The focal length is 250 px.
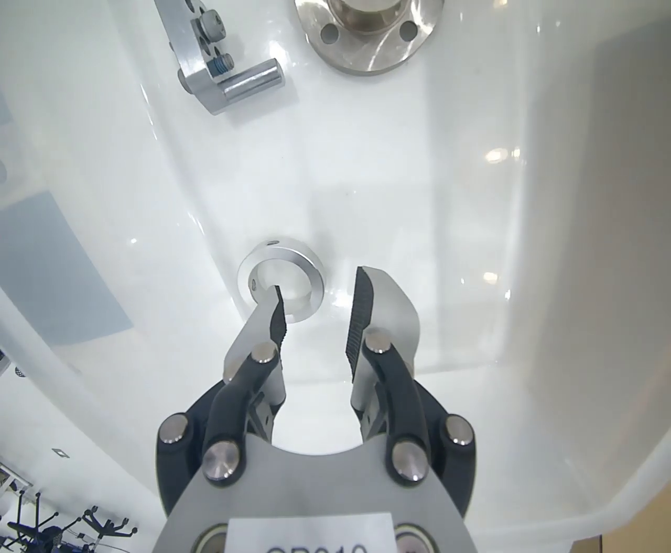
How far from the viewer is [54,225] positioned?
0.156 metres

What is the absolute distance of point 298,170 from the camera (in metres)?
0.126

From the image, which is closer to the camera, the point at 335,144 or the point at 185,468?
the point at 185,468

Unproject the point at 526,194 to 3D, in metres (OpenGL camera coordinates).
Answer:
(0.101, 0.045, -0.122)

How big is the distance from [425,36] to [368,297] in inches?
4.36

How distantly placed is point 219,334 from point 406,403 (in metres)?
0.155

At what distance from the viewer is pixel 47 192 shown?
5.70 inches

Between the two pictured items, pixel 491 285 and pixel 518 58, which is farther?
pixel 491 285

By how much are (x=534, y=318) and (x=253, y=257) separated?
180mm

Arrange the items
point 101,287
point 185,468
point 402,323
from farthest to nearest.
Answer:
point 101,287 > point 402,323 > point 185,468

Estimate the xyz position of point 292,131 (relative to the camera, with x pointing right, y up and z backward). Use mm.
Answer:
(-17, 72, -118)

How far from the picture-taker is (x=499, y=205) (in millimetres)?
125

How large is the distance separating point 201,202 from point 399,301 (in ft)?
0.386

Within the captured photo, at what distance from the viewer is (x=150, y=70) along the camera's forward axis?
4.35 inches

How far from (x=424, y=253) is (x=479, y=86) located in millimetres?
82

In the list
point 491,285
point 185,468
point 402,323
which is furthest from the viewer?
point 491,285

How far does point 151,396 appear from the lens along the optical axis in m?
0.245

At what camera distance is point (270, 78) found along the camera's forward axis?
4.06 inches

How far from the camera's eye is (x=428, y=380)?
0.638 feet

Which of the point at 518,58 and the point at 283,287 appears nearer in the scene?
the point at 518,58

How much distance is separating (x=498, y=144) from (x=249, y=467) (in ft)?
0.510

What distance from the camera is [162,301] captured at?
178 mm

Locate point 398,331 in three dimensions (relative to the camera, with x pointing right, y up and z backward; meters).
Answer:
(0.026, -0.019, -0.093)
